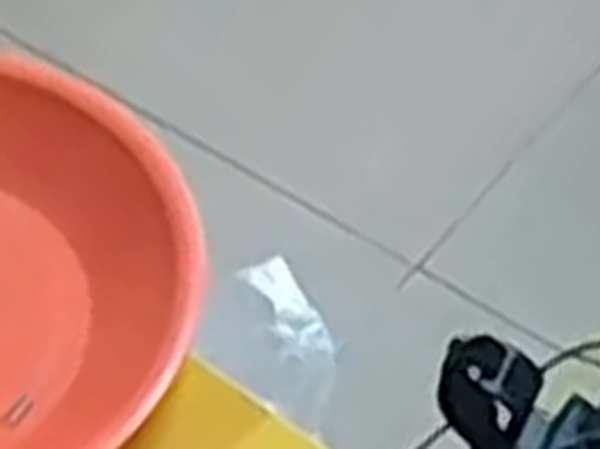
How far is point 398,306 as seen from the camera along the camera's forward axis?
1251 millimetres

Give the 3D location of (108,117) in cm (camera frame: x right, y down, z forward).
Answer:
(-6.3, -3.5, 58.3)

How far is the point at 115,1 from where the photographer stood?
2208 mm

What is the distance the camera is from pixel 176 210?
56.5cm

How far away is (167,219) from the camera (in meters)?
0.56

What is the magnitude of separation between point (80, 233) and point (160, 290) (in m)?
0.04

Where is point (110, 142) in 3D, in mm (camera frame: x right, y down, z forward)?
(-63, -27, 584)

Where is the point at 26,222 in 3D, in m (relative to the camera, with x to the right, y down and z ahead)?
(-0.091, -0.001, 0.584)

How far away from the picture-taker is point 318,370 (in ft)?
3.41

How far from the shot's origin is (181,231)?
0.56 metres

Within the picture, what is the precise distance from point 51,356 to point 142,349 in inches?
1.21

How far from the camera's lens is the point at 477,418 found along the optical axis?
837mm

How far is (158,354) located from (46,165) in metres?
0.09

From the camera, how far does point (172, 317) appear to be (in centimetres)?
54.2

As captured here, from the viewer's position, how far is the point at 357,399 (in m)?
1.05
